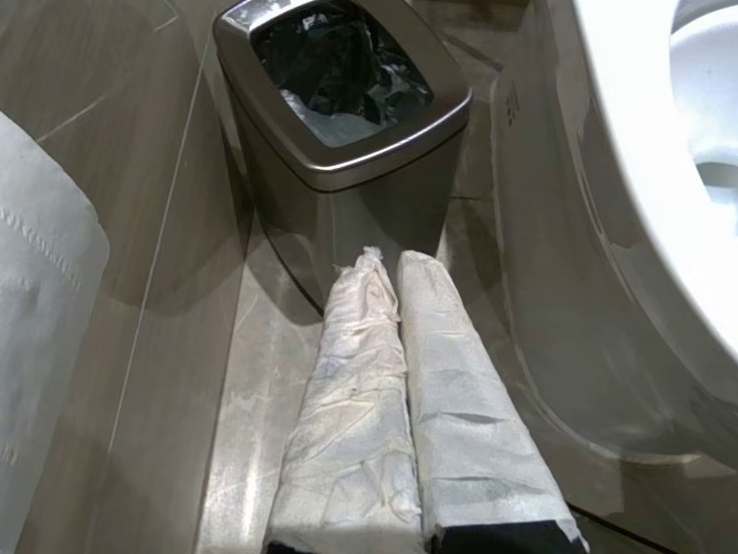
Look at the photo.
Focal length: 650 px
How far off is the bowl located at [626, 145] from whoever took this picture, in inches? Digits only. 15.2
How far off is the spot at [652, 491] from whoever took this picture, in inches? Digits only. 25.9
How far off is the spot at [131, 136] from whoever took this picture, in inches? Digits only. 16.7
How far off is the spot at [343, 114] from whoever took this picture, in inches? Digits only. 25.8
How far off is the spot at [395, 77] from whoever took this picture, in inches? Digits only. 24.6
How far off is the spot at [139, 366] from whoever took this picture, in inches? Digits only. 18.5
